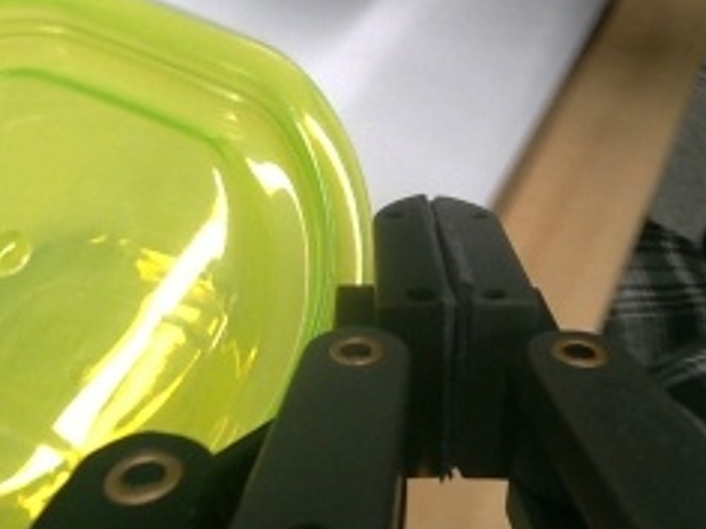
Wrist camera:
Q: closer one? the point at [16, 345] / the point at [375, 19]
[A] the point at [375, 19]
[B] the point at [16, 345]
A: B
Q: Tell me how far into the scene the point at [638, 91] sits, measured from the camera.
[A] 10.9 cm
[B] 24.0 cm
[C] 52.8 cm
A: B
Q: Quick one: depth of the point at [255, 354]?
[A] 7.2 cm
[B] 15.6 cm
[C] 3.4 cm
A: B
